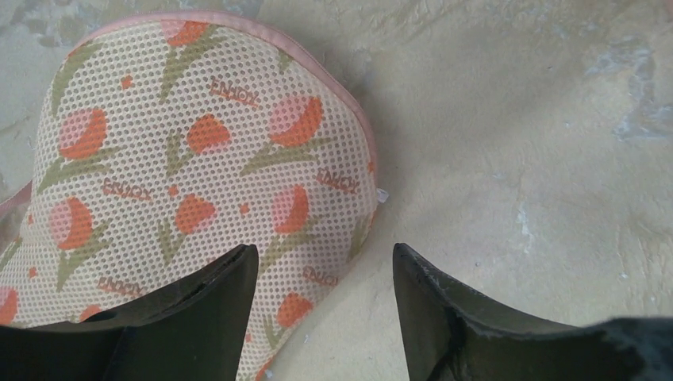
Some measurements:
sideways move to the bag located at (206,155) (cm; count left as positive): 6.0
